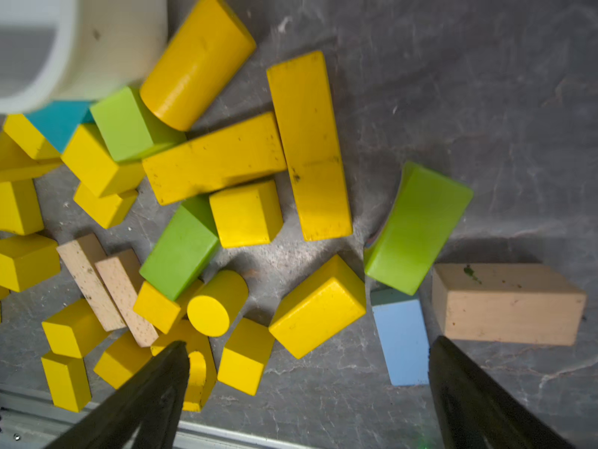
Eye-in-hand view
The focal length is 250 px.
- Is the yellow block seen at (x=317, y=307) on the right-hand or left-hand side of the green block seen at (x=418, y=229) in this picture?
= left
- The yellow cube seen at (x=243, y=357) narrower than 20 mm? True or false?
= False.
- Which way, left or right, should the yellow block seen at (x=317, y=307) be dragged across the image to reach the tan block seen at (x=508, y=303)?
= right
